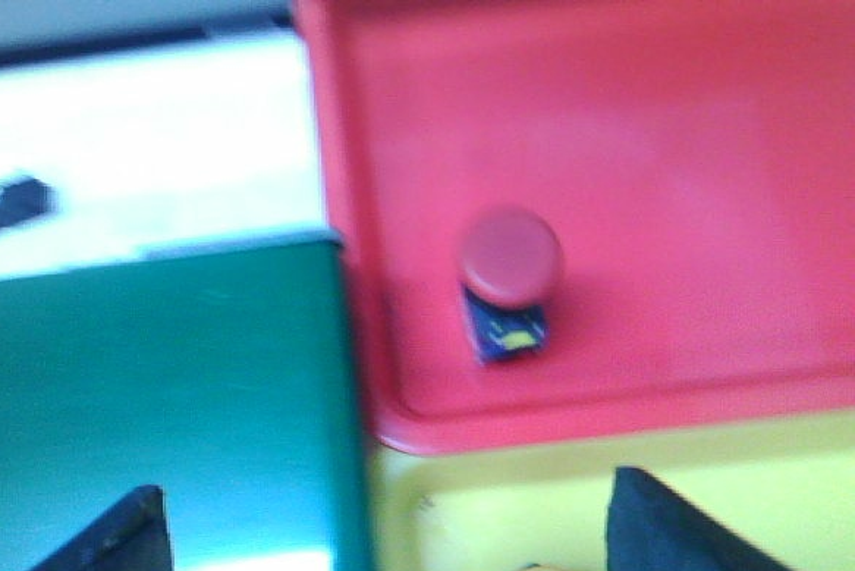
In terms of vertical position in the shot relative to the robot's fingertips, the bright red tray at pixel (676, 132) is further up.
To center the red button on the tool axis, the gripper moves 44 millimetres right and 6 millimetres up.
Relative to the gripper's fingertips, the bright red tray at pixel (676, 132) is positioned 144 millimetres right, 38 millimetres up and 282 millimetres forward.
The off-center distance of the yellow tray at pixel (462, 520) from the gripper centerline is 31 millimetres right.
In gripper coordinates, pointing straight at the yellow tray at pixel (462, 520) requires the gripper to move down.
